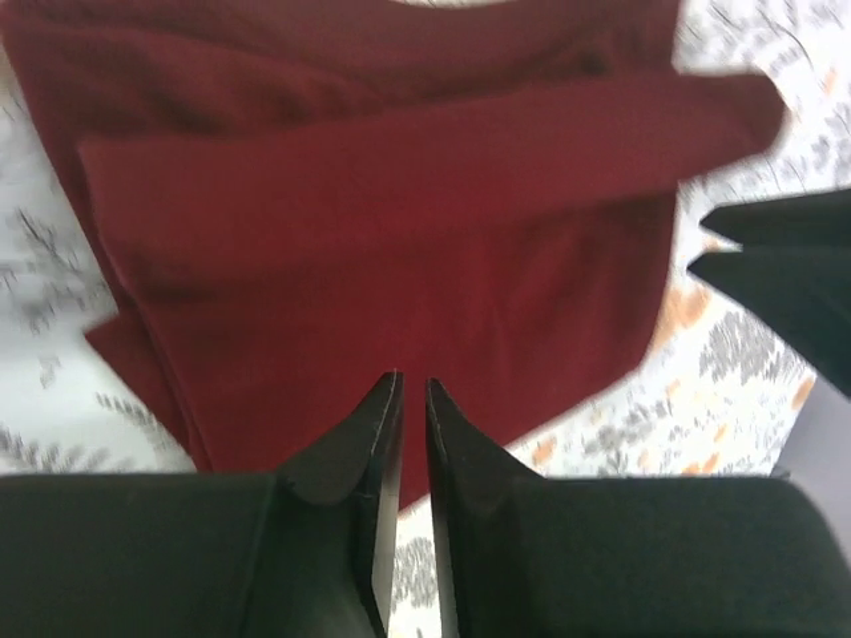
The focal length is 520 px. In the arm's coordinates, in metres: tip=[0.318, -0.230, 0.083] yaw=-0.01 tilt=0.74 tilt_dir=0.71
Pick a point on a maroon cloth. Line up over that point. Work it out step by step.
Maroon cloth: at (432, 202)
Going straight down, the gripper lands at: (330, 326)
Error right in the image ≈ 0.031 m
Error up in the image ≈ 0.044 m
Image right, in the arm's axes = (cos(yaw), sin(yaw)) = (cos(-0.01), sin(-0.01)) = (1.000, -0.010)
Image up, in the arm's axes = (-sin(yaw), cos(yaw)) = (0.010, 1.000)
Move = error right × image right + error up × image up = 0.031 × (1.000, -0.010) + 0.044 × (0.010, 1.000) = (0.031, 0.044) m
Goal = tip + move = (0.318, -0.230) + (0.031, 0.044) = (0.349, -0.186) m
Length of the move = √(0.031² + 0.044²) = 0.054 m
Lined up before the move (within 0.02 m)? 0.054 ≥ 0.02, so no
